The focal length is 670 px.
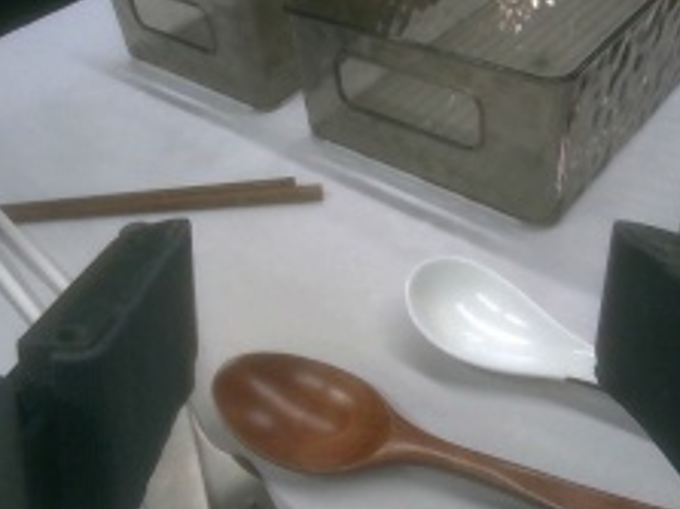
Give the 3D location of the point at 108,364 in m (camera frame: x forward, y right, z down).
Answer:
(0.068, -0.024, 0.011)

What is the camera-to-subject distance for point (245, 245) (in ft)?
1.035

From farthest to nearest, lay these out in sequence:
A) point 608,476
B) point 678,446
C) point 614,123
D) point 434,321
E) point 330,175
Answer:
point 330,175 → point 614,123 → point 434,321 → point 608,476 → point 678,446

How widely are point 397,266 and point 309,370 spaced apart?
3.00 inches

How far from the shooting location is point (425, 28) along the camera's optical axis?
1.374 feet

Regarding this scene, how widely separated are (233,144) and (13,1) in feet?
1.822

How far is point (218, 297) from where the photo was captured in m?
0.294

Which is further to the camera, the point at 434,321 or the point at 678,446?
the point at 434,321

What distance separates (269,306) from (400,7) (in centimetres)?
21.2

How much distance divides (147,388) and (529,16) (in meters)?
0.428

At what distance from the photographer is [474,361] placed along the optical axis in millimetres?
239

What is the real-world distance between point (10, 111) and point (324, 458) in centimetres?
35.0

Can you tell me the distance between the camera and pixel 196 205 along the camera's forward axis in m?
0.340

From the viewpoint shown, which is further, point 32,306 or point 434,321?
point 32,306

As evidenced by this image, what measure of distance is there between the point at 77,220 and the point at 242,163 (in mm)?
92

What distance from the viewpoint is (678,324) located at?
0.083 metres

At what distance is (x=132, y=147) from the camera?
1.276 feet

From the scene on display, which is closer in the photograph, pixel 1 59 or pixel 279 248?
pixel 279 248

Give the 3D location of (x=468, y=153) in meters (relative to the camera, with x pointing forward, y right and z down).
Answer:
(0.296, 0.057, -0.045)

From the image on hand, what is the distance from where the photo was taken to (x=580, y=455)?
0.726ft

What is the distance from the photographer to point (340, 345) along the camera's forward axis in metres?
0.266

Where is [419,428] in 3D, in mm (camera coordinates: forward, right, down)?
(224, 26, 58)

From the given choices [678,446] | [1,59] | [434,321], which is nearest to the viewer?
[678,446]
